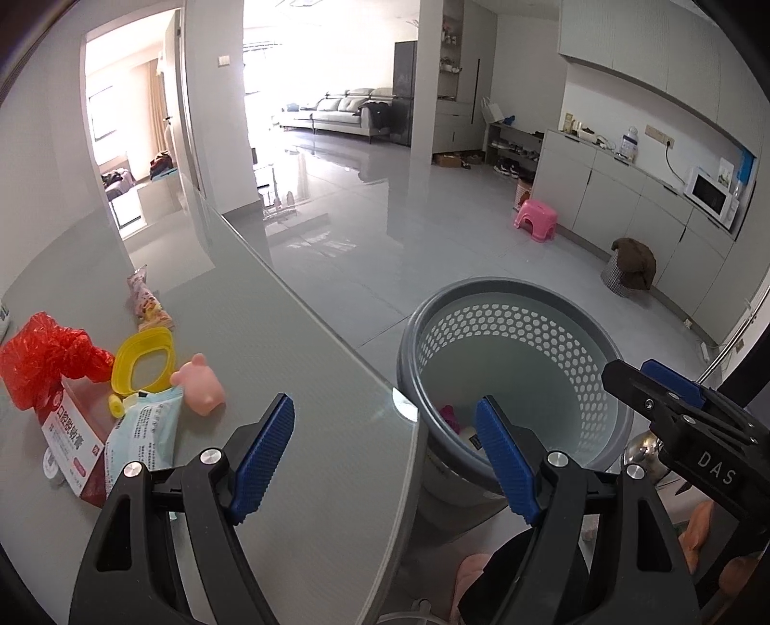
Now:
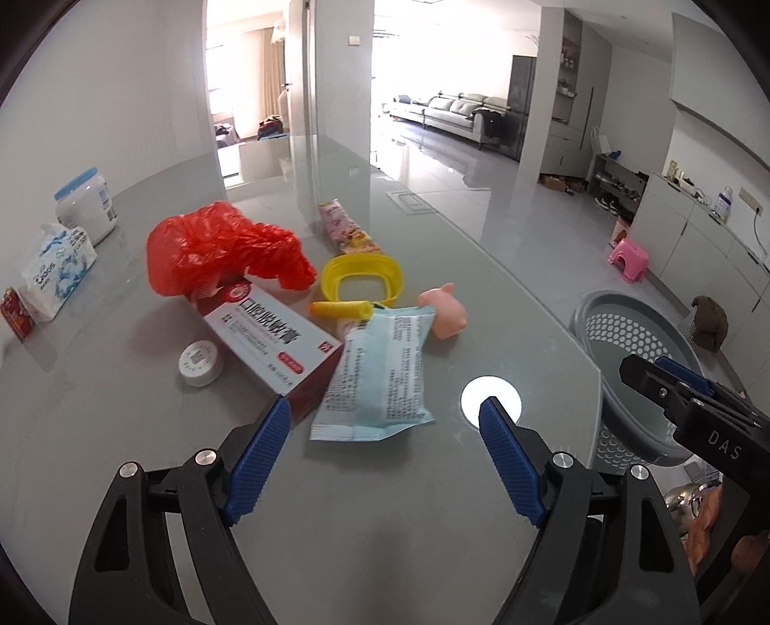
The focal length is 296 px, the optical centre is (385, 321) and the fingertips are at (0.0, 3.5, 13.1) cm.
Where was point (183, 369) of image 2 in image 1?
[45, 471]
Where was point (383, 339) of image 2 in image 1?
[127, 438]
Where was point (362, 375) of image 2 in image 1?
[114, 476]
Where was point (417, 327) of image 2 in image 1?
[155, 420]
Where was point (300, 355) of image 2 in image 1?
[83, 459]
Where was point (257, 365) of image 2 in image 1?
[65, 470]
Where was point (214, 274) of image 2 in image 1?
[43, 385]
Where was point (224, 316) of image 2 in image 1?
[50, 425]
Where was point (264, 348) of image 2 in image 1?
[67, 455]
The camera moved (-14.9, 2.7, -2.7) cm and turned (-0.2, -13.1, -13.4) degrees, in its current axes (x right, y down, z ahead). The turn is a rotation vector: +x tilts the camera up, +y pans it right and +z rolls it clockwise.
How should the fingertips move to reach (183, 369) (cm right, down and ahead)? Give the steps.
Match in image 1: (45, 471)
Lens distortion: too large to triangulate
Depth ~ 19.3 cm
Right of the camera ~ -16.1 cm
Down from the camera ~ 3.8 cm
Offset = (right, down, depth) - fingertips = (-16.1, 3.8, 19.3) - (0.0, 3.5, 13.1) = (-16.1, 0.3, 6.2) cm
Between the fingers? no
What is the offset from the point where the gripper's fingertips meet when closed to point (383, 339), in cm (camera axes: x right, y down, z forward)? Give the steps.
Match in image 1: (127, 438)
Lens distortion: too large to triangulate
Depth ~ 18.9 cm
Right of the camera = (x - centre x) * depth / focal length = (383 - 385) * 18.9 / 296 = -0.1 cm
Down from the camera = (y - centre y) * depth / focal length = (339 - 321) * 18.9 / 296 = 1.1 cm
Offset = (right, down, depth) - fingertips = (-0.1, 1.1, 18.9) - (0.0, 3.5, 13.1) = (-0.1, -2.4, 5.8) cm
Between the fingers? no
